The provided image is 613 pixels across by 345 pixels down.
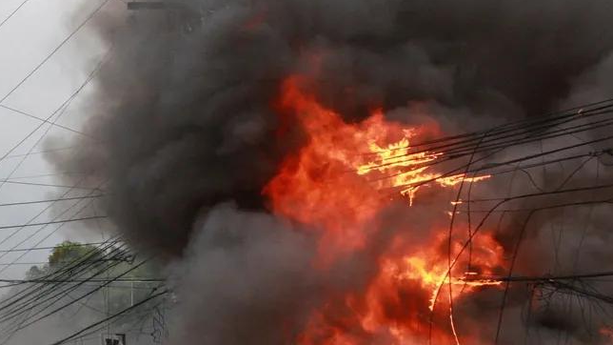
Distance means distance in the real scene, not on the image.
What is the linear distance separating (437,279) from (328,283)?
6.31 feet

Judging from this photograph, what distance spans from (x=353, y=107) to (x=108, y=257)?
6.97m

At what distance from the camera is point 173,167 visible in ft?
60.7

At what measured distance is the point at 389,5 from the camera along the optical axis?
17.7 m

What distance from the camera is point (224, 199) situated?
18.6m

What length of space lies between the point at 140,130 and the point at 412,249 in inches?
242

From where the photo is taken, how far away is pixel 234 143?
57.9ft

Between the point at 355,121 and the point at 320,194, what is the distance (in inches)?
60.5

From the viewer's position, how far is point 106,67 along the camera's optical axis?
19.5 m

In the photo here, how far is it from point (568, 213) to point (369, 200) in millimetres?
3629

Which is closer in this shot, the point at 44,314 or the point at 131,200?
the point at 131,200

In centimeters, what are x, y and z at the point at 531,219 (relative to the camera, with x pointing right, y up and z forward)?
(413, -88, 1780)

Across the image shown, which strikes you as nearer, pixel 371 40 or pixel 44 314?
pixel 371 40

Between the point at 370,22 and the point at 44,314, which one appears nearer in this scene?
the point at 370,22

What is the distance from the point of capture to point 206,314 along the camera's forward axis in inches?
706

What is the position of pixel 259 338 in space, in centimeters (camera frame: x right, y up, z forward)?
(-93, -330, 1858)

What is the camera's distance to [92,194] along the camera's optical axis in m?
21.5

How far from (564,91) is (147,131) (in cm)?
830

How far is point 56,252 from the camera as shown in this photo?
1921 inches

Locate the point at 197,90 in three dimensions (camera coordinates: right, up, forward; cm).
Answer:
(-205, 155, 1767)

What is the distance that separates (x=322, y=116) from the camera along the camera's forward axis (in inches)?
706
